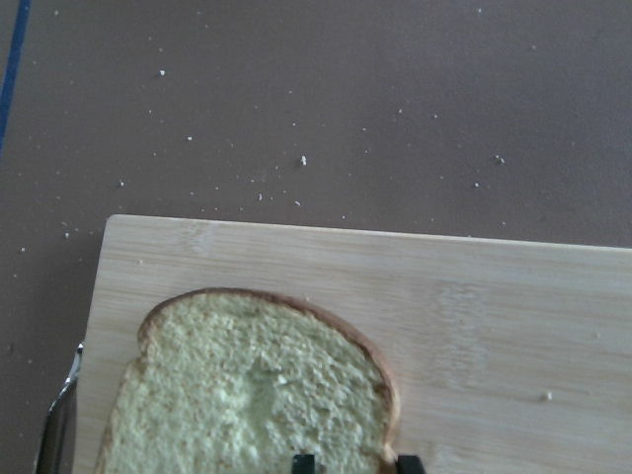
The camera sees the spot at column 54, row 369 at a depth of 23.3cm.
The estimated depth of the spot at column 199, row 190 from the camera is 22.8cm.
The camera is separated from the spot at column 65, row 66 by 26.8cm.
The distance from the camera to the spot at column 337, row 187 minus the distance to the spot at column 608, row 276 comes out to 5.0cm.
By my estimate, the spot at column 462, row 280 is 17.0cm from the camera.
Looking through the camera, the spot at column 503, row 314 is about 16.4cm away.
In the real scene, the spot at column 337, row 187 and the spot at column 199, row 190 are separated by 7.1cm, point to point.
